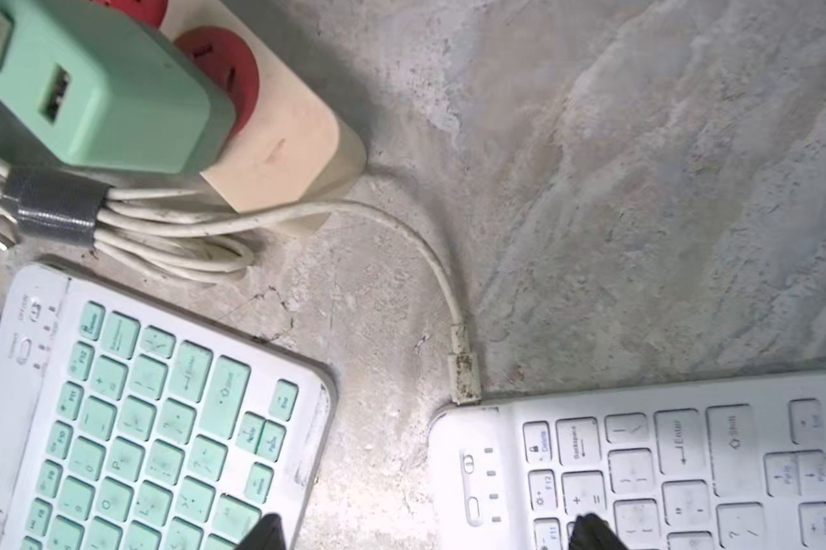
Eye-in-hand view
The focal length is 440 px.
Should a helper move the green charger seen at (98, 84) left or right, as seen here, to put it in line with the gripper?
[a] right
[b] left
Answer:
a
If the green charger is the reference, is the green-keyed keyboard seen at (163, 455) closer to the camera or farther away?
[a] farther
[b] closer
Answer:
a
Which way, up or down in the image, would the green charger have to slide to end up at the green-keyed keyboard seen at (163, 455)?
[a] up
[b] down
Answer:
b
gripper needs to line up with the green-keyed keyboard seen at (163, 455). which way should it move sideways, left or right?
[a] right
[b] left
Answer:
b
